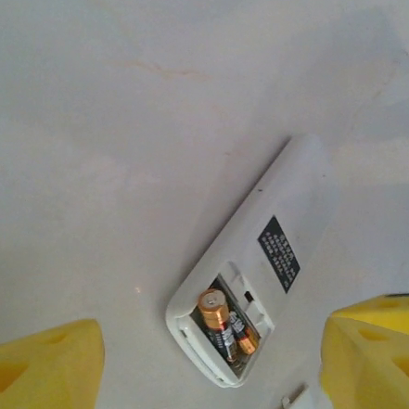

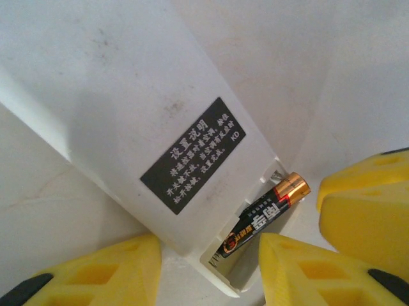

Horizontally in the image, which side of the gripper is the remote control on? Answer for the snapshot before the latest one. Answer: right
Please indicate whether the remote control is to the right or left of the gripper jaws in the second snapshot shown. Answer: left
